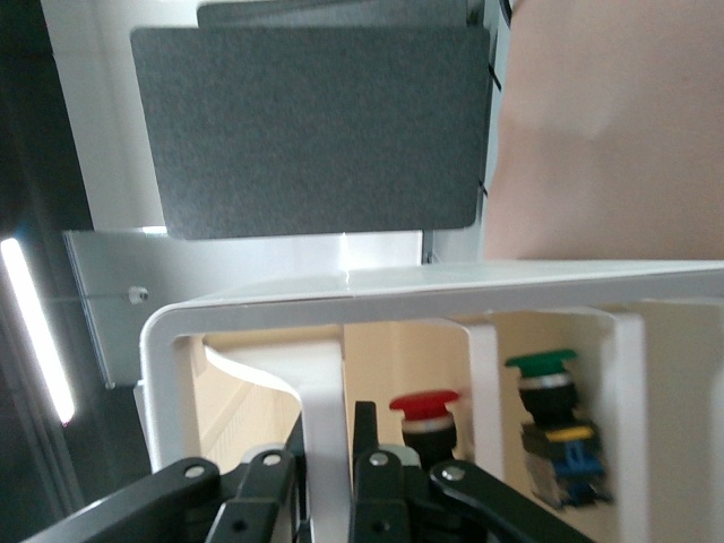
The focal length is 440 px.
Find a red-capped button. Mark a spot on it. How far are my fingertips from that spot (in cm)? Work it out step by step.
Where the fingertips would meet: pixel (338, 442), depth: about 16.4 cm
Red-capped button: pixel (423, 406), depth: about 23.2 cm
Ahead = object depth - fingertip depth = 23.2 - 16.4 = 6.8 cm
Right of the fingertips: about 4.1 cm
Down from the fingertips: about 0.7 cm
Distance = sqrt(ahead^2 + right^2 + down^2) = sqrt(6.8^2 + 4.1^2 + 0.7^2) = 8.0 cm
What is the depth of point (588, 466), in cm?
21.8
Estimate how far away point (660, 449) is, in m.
0.23
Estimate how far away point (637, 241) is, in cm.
31.5
